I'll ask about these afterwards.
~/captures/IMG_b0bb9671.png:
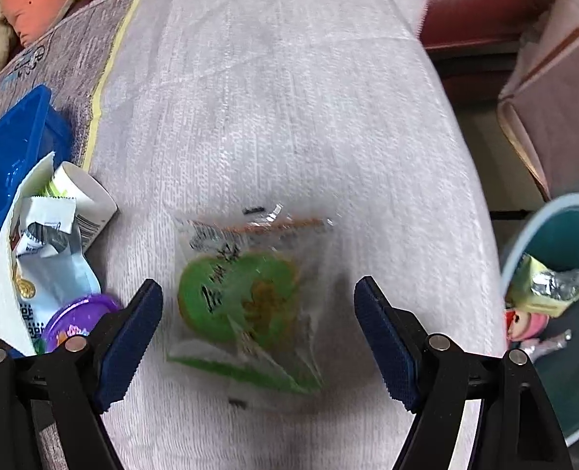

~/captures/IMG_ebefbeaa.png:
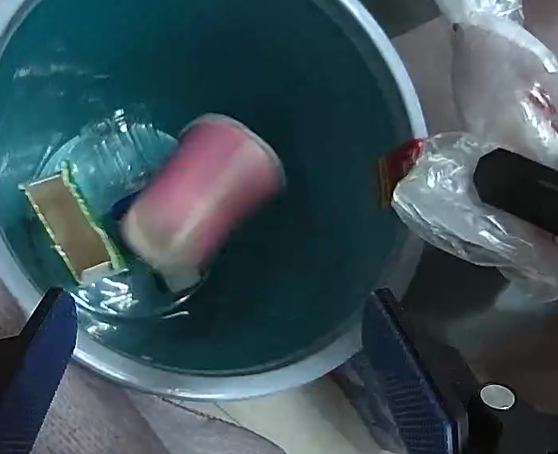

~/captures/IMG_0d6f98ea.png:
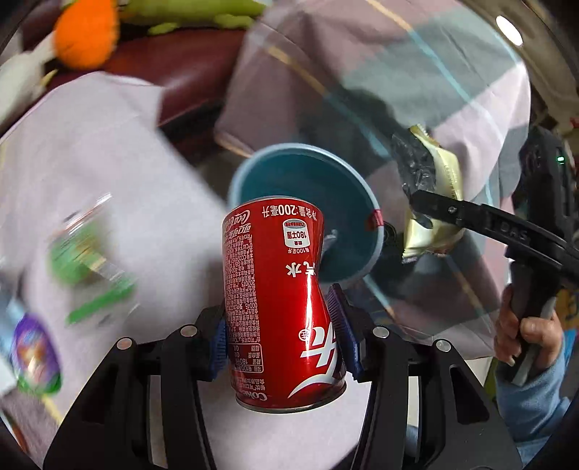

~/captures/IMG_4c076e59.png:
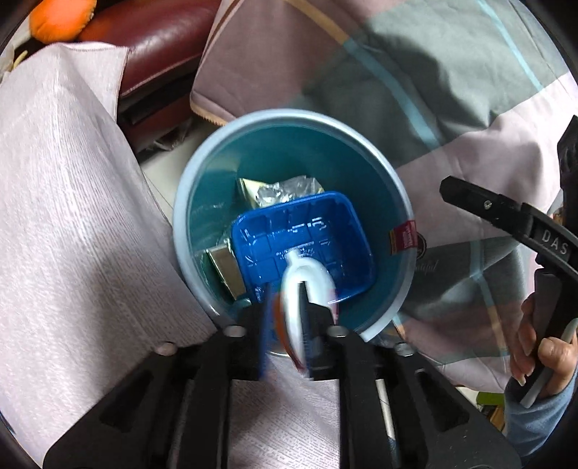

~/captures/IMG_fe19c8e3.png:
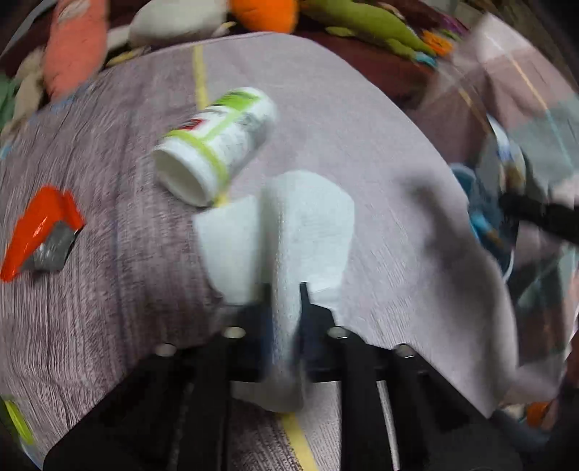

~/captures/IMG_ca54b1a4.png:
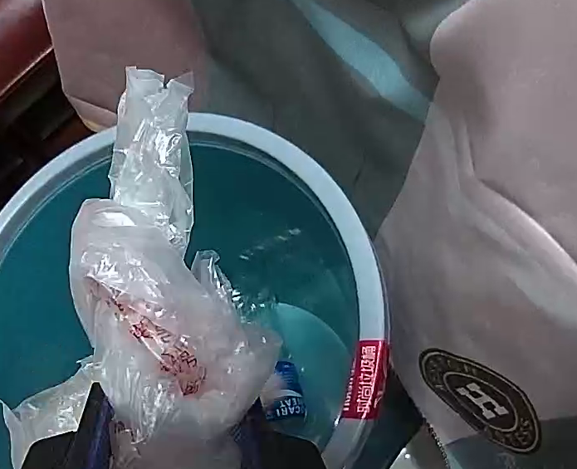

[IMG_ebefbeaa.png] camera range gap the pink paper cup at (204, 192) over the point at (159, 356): 8.5 centimeters
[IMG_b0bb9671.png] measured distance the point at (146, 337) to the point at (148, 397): 8.6 centimeters
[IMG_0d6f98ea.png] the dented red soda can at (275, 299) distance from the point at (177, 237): 12.6 centimeters
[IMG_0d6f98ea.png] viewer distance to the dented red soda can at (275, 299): 8.3 centimeters
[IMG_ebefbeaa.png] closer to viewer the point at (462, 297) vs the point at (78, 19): the point at (78, 19)
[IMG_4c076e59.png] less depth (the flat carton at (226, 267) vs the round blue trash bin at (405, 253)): the round blue trash bin
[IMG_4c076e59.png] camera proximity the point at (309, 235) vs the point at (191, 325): the point at (191, 325)
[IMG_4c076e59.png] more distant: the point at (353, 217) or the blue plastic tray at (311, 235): the blue plastic tray at (311, 235)
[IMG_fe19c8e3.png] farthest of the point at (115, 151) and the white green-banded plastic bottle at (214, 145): the point at (115, 151)
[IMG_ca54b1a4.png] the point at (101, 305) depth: 10.5 centimeters
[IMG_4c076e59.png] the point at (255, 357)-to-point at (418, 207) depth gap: 16.7 centimeters
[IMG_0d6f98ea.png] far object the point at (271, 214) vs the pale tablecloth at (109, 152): the pale tablecloth at (109, 152)
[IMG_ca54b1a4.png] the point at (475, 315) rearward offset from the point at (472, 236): 2.9 centimeters
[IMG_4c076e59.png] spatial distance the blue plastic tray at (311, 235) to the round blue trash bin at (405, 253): 12.8 centimeters
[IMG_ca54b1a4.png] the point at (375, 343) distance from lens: 19.3 centimeters
